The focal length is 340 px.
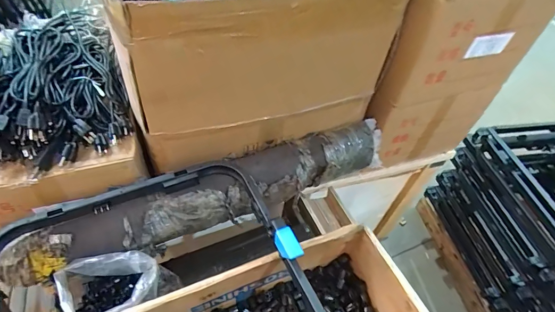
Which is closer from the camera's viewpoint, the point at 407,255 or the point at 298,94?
the point at 298,94

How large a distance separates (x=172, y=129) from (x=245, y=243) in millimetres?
372

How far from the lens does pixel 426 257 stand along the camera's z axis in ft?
5.216

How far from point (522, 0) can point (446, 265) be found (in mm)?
1202

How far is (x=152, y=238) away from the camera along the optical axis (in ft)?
2.169

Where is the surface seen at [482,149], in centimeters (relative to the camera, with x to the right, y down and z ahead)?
(77.0, -2.4, 135.1)

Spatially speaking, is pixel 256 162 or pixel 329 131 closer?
pixel 256 162

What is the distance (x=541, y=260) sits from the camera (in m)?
1.107

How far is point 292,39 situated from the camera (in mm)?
598

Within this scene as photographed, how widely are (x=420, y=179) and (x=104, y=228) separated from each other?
39.49 inches

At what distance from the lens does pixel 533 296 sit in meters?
1.164

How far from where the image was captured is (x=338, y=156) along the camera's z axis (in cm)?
80.7

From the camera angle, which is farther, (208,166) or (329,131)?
(329,131)

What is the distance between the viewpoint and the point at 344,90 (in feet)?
2.468

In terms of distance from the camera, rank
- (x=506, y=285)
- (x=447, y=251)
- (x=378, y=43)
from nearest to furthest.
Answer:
(x=378, y=43) < (x=506, y=285) < (x=447, y=251)

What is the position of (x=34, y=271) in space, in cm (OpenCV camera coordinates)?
(-45.3, 21.6, 60.2)

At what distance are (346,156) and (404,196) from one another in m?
0.553

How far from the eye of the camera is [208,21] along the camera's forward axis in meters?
0.518

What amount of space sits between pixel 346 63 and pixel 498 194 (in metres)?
0.960

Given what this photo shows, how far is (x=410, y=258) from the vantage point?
5.260ft

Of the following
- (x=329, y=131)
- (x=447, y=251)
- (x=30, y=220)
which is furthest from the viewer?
(x=447, y=251)

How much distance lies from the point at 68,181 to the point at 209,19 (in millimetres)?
410

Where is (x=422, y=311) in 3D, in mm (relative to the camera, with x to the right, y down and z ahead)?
(250, 270, 610)
